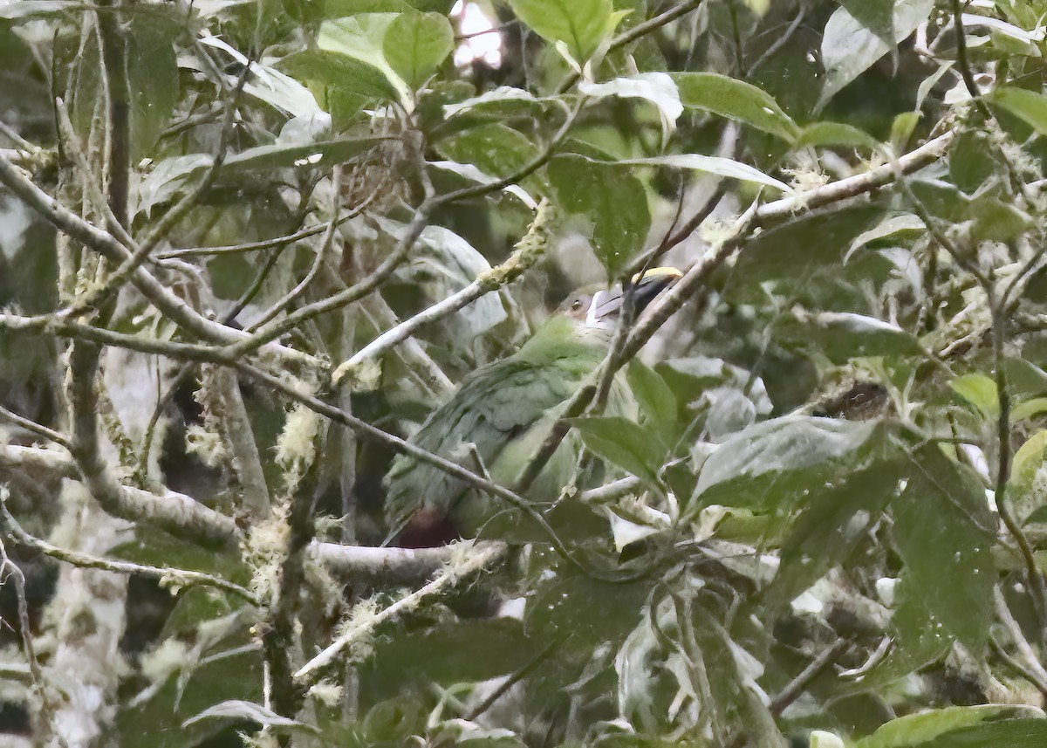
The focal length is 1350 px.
Give an estimate of the overall length of the bare branch @ [461, 297].
Answer: 0.191 m
The bare branch @ [461, 297] to the thin twig @ [722, 257], how far?
Answer: 0.197 m
What depth would a depth sensor at the camera report for the bare branch @ [461, 297]?
Answer: 1.002 m
depth from camera for the thin twig @ [722, 257]
Answer: 0.933 m
